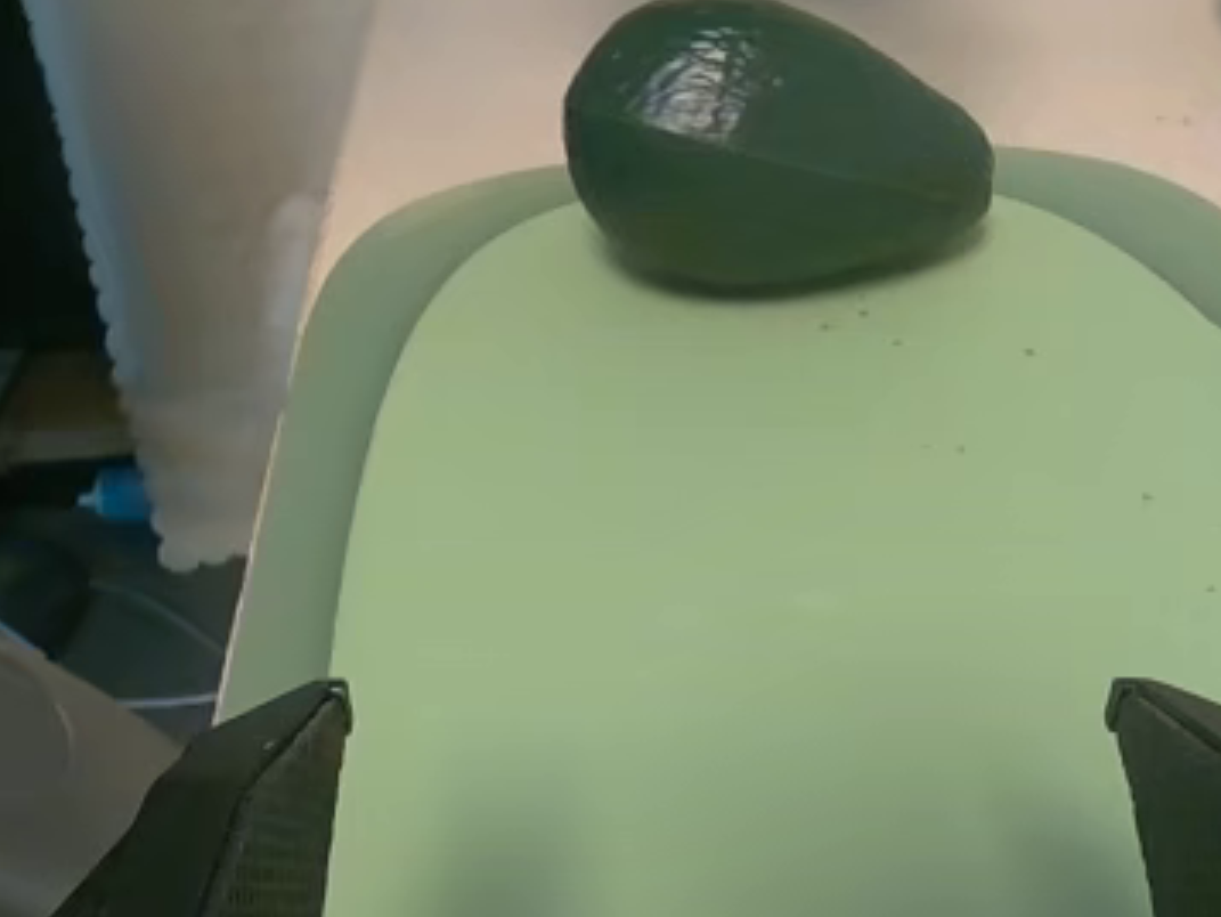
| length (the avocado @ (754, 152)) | 9.0 cm |
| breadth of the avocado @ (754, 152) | 5.6 cm |
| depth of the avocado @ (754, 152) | 27.1 cm |
